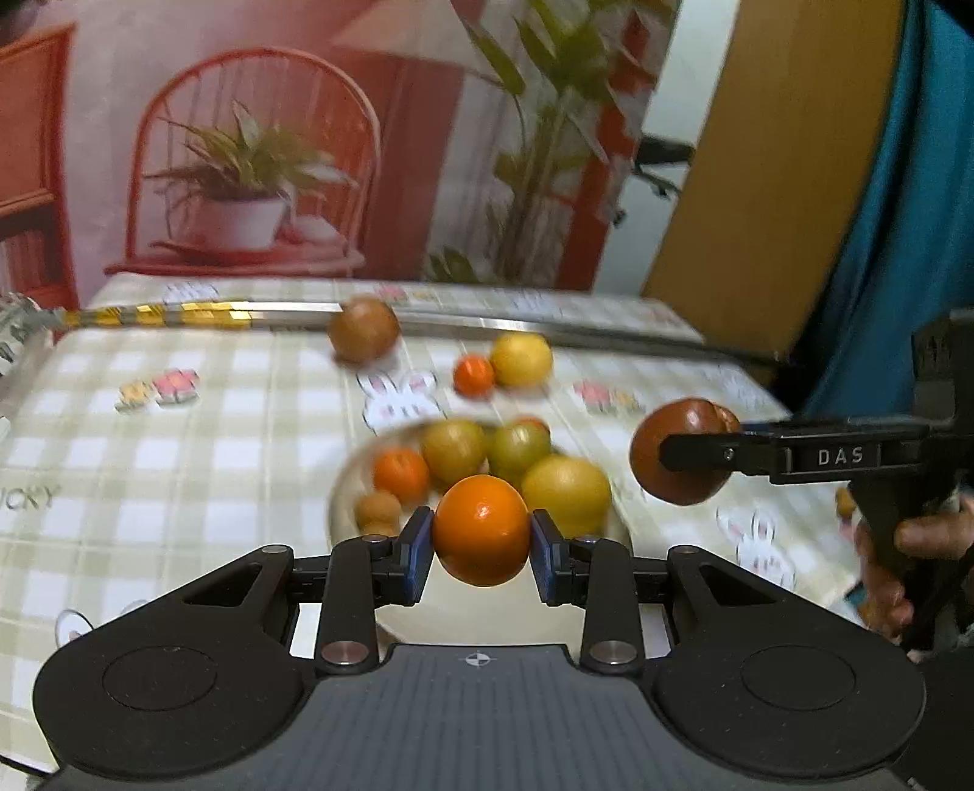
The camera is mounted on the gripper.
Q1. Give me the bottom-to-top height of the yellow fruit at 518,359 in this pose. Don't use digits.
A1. Five centimetres.

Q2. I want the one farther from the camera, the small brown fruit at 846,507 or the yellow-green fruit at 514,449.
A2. The small brown fruit.

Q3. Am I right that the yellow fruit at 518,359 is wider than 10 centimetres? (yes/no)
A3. No.

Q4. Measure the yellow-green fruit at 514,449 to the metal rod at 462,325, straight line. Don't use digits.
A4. Twenty-two centimetres.

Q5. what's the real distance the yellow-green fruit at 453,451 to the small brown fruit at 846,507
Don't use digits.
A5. Forty-six centimetres.

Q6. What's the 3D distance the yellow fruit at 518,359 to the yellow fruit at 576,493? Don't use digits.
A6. Seventeen centimetres.

